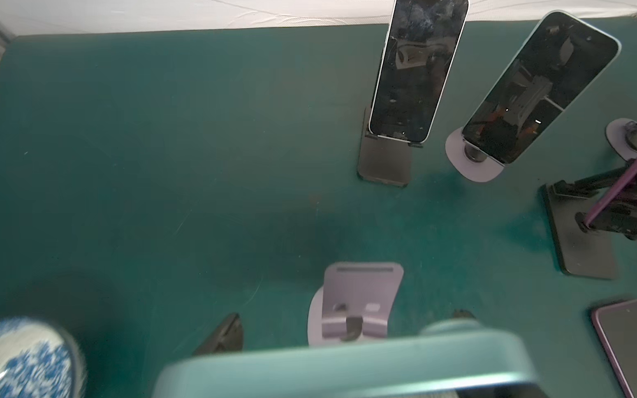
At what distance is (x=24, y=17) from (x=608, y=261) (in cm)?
86.5

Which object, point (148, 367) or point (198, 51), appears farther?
point (198, 51)

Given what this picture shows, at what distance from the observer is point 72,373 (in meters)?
0.244

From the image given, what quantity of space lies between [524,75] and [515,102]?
0.087 ft

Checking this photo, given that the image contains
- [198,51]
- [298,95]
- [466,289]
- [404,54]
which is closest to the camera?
[404,54]

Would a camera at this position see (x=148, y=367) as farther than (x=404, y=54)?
Yes

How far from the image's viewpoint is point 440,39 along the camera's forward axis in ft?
0.837

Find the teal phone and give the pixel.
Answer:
[338, 377]

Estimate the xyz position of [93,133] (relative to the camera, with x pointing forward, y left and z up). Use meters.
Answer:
(0.384, 0.292, 0.082)

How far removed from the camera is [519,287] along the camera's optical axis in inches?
12.41

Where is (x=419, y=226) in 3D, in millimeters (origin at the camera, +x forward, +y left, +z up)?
(340, -128, -31)

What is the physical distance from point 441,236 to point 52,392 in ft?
1.321

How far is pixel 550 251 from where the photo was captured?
1.078 feet

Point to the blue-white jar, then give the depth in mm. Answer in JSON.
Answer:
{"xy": [17, 373], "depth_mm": 280}

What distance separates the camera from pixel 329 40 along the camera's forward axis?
0.449 metres

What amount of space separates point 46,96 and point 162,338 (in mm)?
357

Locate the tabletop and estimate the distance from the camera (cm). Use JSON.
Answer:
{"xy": [167, 151], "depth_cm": 37.5}

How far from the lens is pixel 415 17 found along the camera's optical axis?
250 mm

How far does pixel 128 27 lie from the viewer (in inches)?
17.93

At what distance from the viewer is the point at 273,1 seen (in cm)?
43.3
